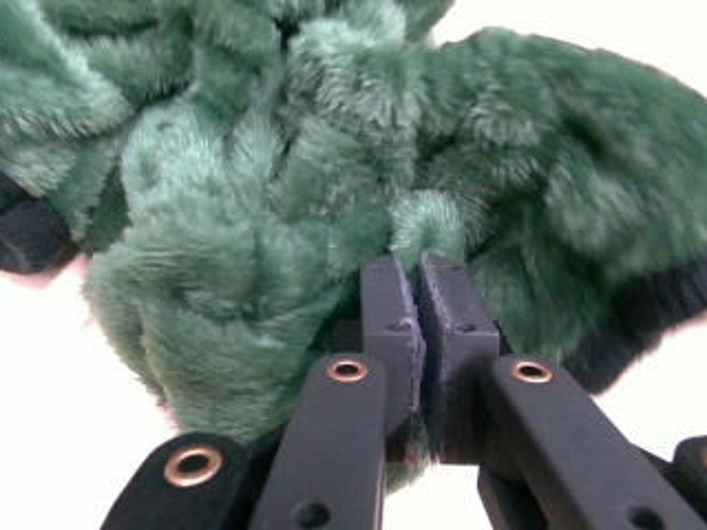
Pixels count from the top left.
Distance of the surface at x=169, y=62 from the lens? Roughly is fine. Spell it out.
Eleven centimetres.

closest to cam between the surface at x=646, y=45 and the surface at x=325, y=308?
The surface at x=325, y=308.

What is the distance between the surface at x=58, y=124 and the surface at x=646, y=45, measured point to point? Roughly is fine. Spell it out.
Twenty-four centimetres.

